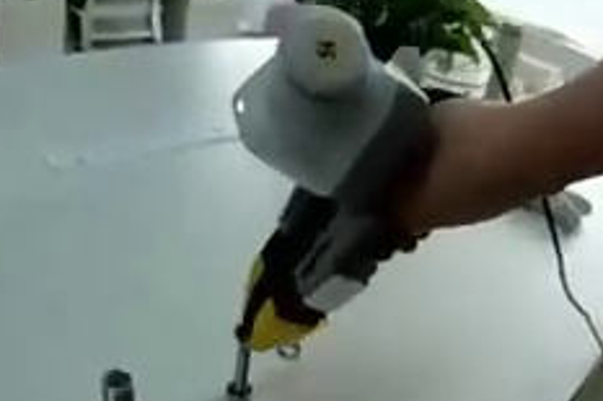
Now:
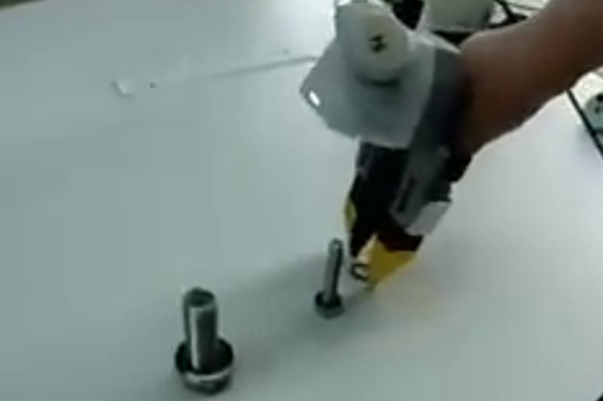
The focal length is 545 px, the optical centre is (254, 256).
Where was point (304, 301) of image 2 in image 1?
[216, 387]
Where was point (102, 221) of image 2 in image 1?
[27, 297]
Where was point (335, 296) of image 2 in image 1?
[245, 385]
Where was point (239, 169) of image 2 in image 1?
[161, 249]
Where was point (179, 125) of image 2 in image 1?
[106, 203]
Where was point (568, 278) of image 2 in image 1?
[484, 350]
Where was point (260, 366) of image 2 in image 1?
out of view
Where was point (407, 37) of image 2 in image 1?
moved
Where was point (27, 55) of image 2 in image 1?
out of view
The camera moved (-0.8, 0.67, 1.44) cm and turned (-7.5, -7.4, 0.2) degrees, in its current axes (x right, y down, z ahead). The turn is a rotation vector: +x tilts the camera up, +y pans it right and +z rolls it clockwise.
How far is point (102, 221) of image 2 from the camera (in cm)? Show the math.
Same point in image 1: (27, 297)
Lens distortion: too large to triangulate
Depth by eye ~ 45.8 cm
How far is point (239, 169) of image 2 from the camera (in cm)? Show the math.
Same point in image 1: (161, 249)
Lens distortion: small
Corrected for the turn = (161, 249) rotated by (7.5, 7.4, -0.2) degrees = (232, 178)
Shift in y = 178 - 169 = 9 px, too small to triangulate
Depth by eye ~ 53.1 cm
